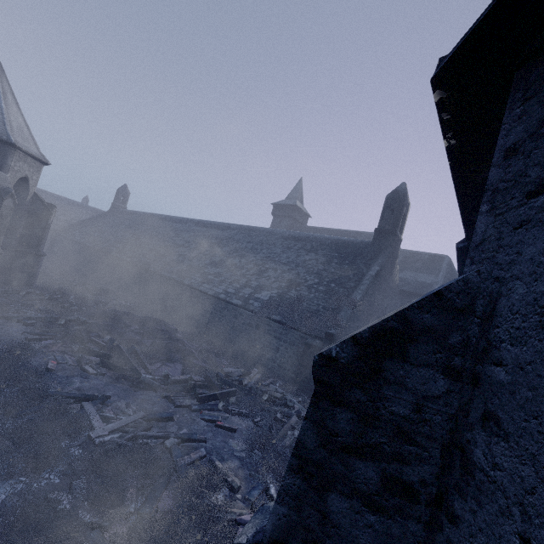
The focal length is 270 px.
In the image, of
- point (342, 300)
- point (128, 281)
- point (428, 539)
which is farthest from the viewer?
point (128, 281)

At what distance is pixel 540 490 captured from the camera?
1527mm

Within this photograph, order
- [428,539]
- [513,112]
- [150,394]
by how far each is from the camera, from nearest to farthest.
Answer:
[428,539] < [513,112] < [150,394]

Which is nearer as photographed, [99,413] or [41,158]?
[99,413]

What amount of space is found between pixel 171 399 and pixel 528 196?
952 centimetres

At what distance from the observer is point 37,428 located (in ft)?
19.0

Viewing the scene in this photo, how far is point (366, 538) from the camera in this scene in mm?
2184

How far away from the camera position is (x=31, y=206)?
52.3 feet

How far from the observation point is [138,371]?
31.5ft

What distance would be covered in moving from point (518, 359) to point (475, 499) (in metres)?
1.01

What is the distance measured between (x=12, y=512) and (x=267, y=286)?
13063 mm

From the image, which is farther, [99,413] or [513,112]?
[99,413]

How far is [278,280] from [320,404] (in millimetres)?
14141

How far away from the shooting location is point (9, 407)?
596cm

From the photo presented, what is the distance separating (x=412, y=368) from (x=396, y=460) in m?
0.74

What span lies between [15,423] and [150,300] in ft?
51.0

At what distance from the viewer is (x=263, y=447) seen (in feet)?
24.2

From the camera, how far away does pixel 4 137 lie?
1328 cm

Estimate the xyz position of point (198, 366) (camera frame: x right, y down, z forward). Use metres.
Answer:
(-3.10, 4.00, 11.48)

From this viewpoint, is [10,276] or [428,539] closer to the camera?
[428,539]

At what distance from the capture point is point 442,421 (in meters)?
2.14

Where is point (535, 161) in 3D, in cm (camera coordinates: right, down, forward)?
(210, -89, 218)

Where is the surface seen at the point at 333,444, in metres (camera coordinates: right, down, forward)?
(0.53, 1.49, 2.34)
